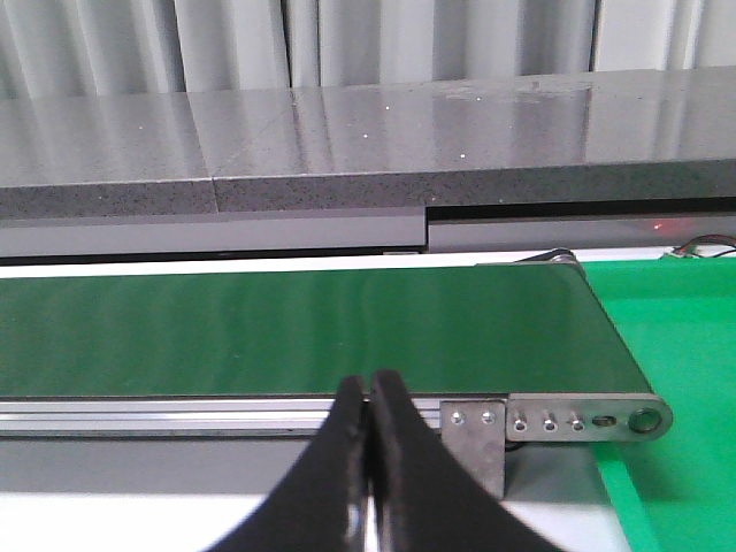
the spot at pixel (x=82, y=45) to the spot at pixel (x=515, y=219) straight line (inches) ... 40.7
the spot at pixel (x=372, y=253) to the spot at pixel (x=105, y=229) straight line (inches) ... 11.8
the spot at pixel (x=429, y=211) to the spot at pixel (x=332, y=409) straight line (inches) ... 20.8
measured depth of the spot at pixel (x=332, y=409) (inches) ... 3.8
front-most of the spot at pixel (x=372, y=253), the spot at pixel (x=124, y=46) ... spot at pixel (x=372, y=253)
